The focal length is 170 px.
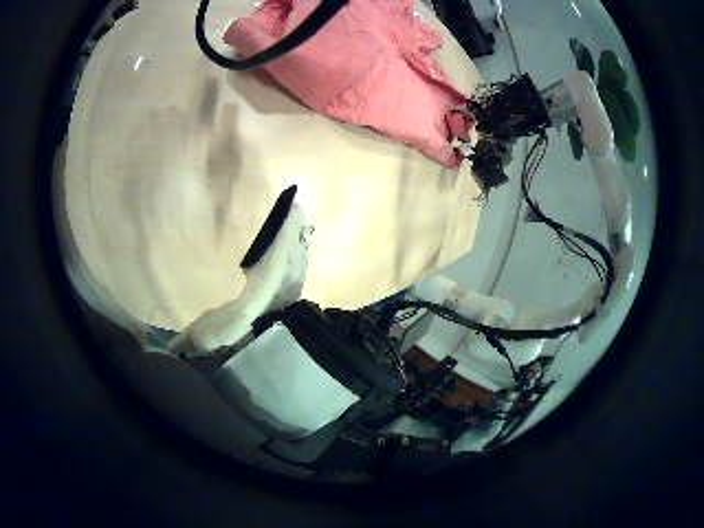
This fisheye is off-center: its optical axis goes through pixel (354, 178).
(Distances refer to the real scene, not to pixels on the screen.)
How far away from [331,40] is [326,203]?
19.3 centimetres

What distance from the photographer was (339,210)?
0.230m

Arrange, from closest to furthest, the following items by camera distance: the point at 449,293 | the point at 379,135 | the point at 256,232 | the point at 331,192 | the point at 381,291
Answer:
the point at 256,232
the point at 331,192
the point at 379,135
the point at 381,291
the point at 449,293

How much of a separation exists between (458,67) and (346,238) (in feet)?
1.857

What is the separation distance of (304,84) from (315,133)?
62mm

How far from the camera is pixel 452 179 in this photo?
0.407 metres

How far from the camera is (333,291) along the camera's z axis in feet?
0.791

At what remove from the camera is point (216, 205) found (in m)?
0.143

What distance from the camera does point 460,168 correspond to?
432mm

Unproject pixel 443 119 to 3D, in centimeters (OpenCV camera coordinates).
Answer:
(20.4, -13.4, 34.2)

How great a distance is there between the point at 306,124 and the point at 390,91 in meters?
0.133

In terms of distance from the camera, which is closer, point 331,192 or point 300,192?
point 300,192

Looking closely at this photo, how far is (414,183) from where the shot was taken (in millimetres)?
315

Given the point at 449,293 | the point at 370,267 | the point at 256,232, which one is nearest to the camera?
the point at 256,232

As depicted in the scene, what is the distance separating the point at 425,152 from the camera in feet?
1.041

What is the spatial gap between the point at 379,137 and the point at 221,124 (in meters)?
0.210

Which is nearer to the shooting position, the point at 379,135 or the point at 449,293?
the point at 379,135

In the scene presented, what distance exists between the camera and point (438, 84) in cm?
30.0

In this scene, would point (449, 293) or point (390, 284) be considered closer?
point (390, 284)

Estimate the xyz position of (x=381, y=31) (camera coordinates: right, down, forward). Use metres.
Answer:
(0.043, -0.232, 0.206)

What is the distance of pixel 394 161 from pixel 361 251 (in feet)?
0.528

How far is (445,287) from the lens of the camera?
0.385m

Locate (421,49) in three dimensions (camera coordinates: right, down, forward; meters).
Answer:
(0.137, -0.265, 0.272)
